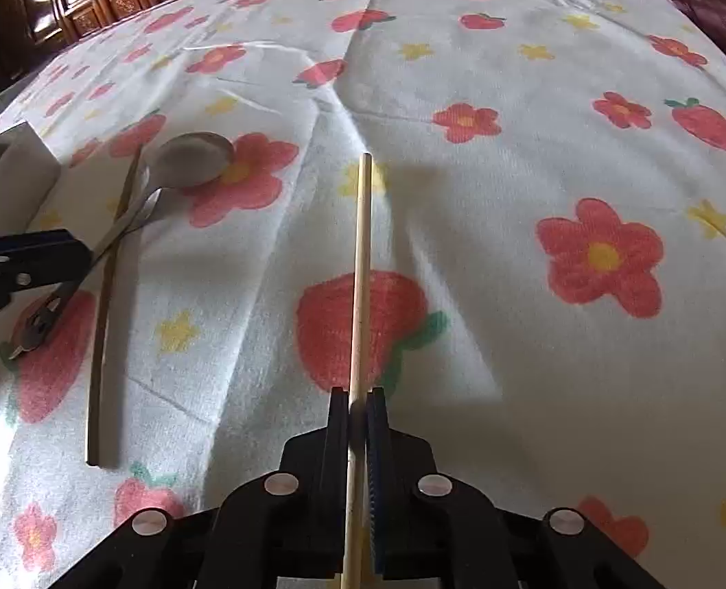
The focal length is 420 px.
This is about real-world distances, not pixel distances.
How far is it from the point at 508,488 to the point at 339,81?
0.778ft

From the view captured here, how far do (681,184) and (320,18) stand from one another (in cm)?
31.3

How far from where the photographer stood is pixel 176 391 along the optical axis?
14.6cm

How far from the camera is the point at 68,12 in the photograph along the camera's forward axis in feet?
3.475

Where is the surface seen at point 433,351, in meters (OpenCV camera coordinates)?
(0.023, 0.019, 0.138)

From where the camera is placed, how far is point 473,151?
18.5 cm

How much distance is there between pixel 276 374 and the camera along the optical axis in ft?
0.470

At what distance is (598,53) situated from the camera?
224 millimetres

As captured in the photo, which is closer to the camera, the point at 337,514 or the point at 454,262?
the point at 337,514

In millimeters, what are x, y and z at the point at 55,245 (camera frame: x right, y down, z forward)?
(-136, -22, 151)

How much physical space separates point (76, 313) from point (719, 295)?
0.293 metres

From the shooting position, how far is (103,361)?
6.31 inches

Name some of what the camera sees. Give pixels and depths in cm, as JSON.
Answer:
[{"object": "pale chopstick", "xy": [359, 282], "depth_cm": 14.9}]

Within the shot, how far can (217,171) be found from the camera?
0.206 meters

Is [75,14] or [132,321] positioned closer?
[132,321]

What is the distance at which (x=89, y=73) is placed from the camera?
0.413 meters

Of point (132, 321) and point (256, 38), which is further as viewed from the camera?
point (256, 38)

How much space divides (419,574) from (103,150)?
0.333m
